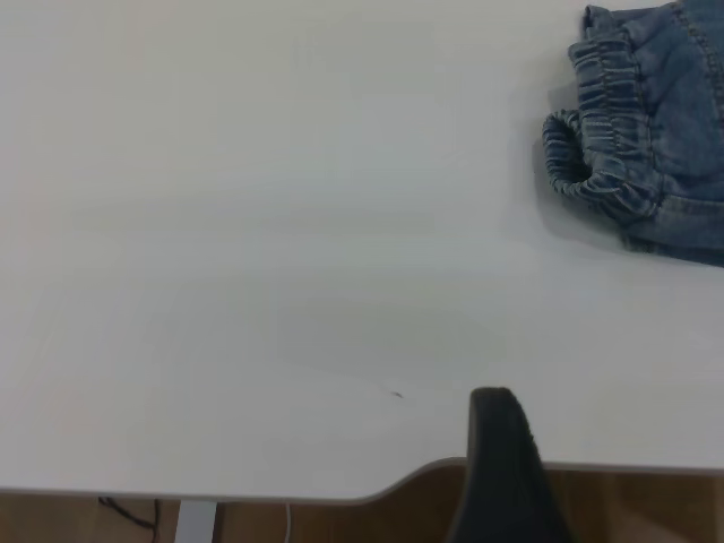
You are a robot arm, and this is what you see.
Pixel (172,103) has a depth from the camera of 0.542 m.
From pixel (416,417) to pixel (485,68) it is 0.286 m.
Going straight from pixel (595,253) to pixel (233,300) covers 0.240 m.
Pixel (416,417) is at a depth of 0.415 m.
